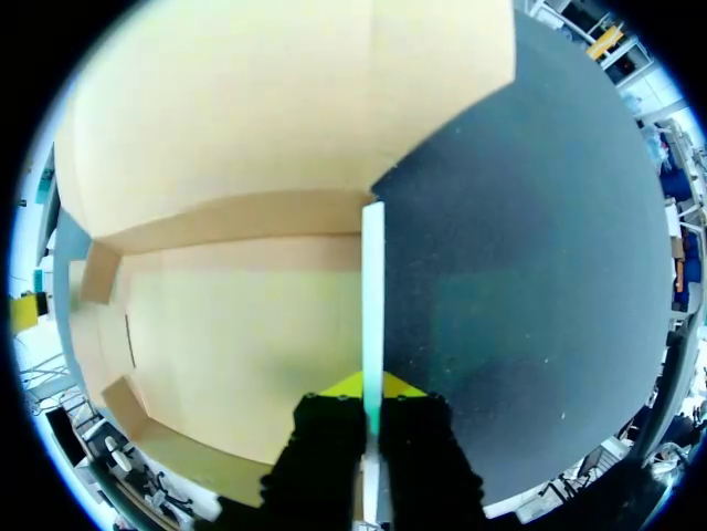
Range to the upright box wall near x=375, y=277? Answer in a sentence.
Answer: Relative to the camera, the upright box wall near x=375, y=277 sits at a depth of 2.7 inches.
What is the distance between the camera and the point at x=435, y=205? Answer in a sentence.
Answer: The camera is separated from the point at x=435, y=205 by 4.1 inches.
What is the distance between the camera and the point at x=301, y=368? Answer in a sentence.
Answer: The picture puts the point at x=301, y=368 at a depth of 4.1 inches.
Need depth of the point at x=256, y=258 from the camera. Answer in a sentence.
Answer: Relative to the camera, the point at x=256, y=258 sits at a depth of 4.1 inches.
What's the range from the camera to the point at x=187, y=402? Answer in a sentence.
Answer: The point at x=187, y=402 sits 4.1 inches from the camera.
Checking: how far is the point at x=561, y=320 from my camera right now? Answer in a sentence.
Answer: The point at x=561, y=320 appears at a camera distance of 4.2 inches.
